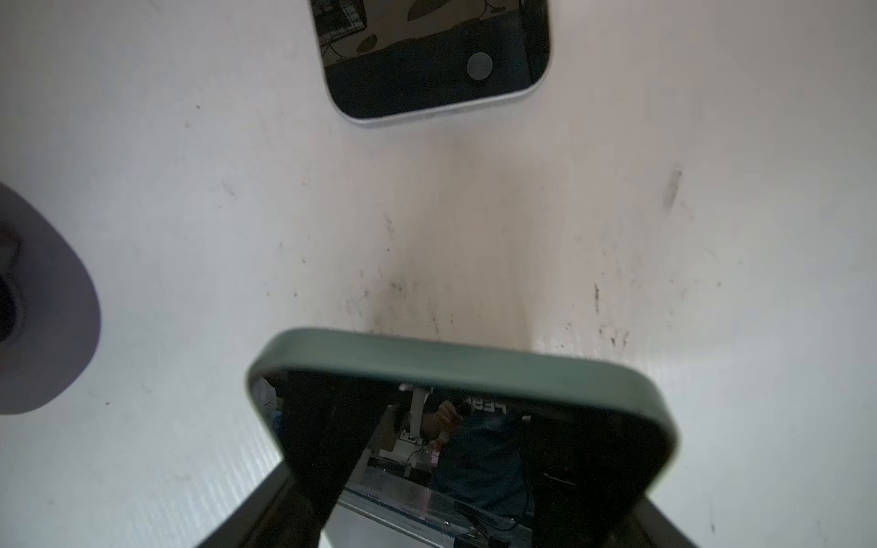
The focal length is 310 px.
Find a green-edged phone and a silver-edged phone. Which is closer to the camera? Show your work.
Green-edged phone: at (455, 353), depth: about 4.7 cm
Silver-edged phone: at (436, 60), depth: about 9.4 cm
Depths: 4.7 < 9.4
Closer: green-edged phone
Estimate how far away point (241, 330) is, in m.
0.11
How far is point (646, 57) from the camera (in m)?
0.10
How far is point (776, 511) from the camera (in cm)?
13.1
